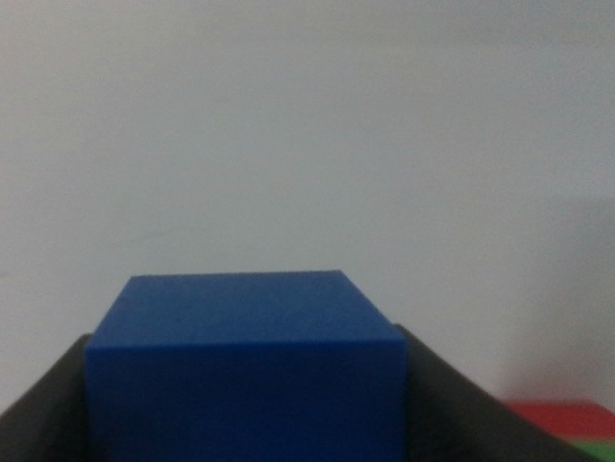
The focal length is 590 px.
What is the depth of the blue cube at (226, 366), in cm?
9.8
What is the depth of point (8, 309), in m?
0.28
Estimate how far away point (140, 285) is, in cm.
15.2
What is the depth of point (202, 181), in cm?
27.7
